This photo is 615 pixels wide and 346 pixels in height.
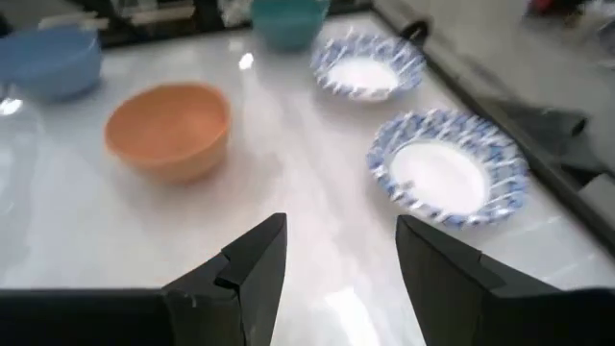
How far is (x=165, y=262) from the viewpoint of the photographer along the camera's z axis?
33.0cm

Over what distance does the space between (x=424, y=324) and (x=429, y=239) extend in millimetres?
23

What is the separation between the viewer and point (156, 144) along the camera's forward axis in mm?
411

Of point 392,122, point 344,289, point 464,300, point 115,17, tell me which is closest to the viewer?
point 464,300

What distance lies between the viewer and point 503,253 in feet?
1.136

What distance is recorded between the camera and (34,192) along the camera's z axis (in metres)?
0.378

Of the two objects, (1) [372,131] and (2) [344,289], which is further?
(1) [372,131]

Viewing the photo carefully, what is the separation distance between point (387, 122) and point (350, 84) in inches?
5.07

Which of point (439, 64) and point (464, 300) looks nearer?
point (464, 300)

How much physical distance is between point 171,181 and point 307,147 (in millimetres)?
181

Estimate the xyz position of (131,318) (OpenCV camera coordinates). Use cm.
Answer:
(-2.0, 1.6, 3.5)

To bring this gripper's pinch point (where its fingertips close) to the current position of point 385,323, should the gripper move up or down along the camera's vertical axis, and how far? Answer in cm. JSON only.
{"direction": "down", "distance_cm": 12.8}

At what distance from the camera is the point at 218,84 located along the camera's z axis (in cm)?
51.5

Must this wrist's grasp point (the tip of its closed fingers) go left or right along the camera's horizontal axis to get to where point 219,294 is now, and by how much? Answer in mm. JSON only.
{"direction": "left", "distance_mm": 27}

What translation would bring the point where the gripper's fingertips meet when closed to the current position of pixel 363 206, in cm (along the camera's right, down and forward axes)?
(5.3, 2.2, 27.1)

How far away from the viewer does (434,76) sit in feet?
1.790

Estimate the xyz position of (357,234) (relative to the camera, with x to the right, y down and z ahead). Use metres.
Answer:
(0.053, 0.070, 0.358)

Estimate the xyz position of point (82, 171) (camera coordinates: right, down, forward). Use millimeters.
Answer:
(-298, -2, 399)

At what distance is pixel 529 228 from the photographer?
0.367 meters

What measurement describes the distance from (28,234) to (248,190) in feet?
0.813

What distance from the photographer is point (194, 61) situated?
551 mm

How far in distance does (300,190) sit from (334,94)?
19.4cm

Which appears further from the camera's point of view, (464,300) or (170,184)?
(170,184)

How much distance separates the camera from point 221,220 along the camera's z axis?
0.363 metres

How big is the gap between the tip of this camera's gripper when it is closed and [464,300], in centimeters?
5.0

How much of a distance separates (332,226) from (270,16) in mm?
485

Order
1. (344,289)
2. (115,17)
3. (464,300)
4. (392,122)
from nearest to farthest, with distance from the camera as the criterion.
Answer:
(464,300)
(344,289)
(392,122)
(115,17)
